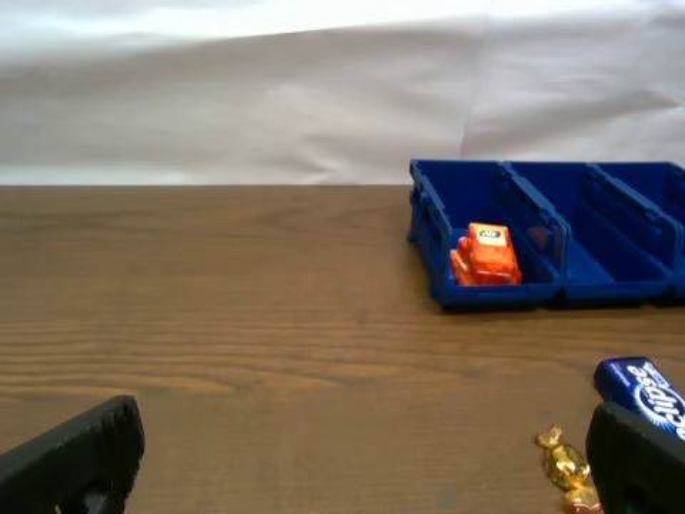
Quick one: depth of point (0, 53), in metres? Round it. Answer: The camera is 0.52 m from point (0, 53).
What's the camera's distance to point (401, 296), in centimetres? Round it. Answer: Maybe 42 cm.
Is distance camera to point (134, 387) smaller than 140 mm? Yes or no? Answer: no
